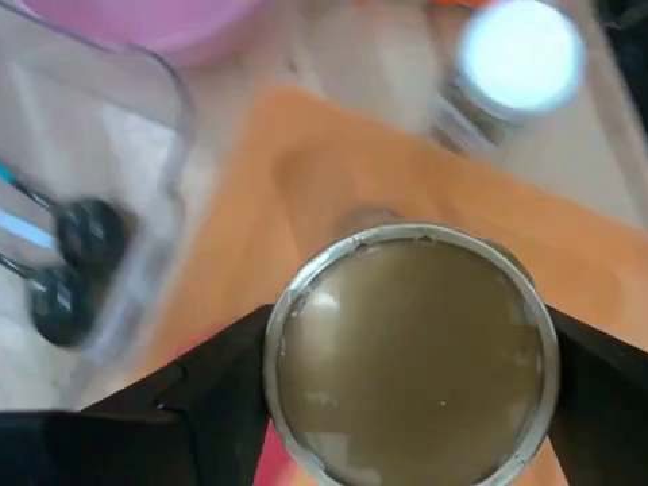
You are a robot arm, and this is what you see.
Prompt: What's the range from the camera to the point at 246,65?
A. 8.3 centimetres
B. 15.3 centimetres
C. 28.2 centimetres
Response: C.

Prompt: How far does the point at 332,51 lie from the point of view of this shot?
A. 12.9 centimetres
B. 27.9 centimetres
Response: B.

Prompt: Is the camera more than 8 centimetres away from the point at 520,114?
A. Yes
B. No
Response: A.

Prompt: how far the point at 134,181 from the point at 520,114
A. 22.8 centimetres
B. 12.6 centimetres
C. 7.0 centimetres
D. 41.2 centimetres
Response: A.

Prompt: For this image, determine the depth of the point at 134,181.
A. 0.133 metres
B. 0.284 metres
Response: B.

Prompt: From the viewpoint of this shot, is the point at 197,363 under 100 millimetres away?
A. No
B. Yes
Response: B.

